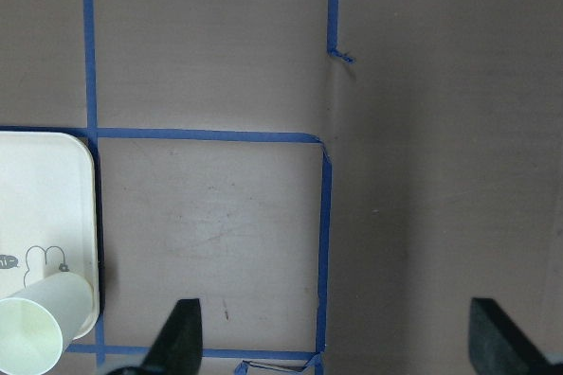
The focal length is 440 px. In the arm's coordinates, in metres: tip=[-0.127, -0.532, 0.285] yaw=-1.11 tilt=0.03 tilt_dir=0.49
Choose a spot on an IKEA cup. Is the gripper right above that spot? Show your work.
IKEA cup: at (43, 342)
Spot straight below the gripper: (320, 180)
Offset right in the image ≈ -0.276 m
Offset up in the image ≈ -0.150 m
Image right, in the arm's axes = (cos(yaw), sin(yaw)) = (cos(-1.11), sin(-1.11)) = (0.445, -0.896)
Image up, in the arm's axes = (-sin(yaw), cos(yaw)) = (0.896, 0.445)
Move = offset right × image right + offset up × image up = -0.276 × (0.445, -0.896) + (-0.150) × (0.896, 0.445) = (-0.257, 0.181) m
Target = tip + move = (-0.127, -0.532) + (-0.257, 0.181) = (-0.384, -0.351) m
Length of the move = √((-0.257)² + 0.181²) = 0.314 m
Lined up (within 0.02 m)? 0.314 ≥ 0.02, so no
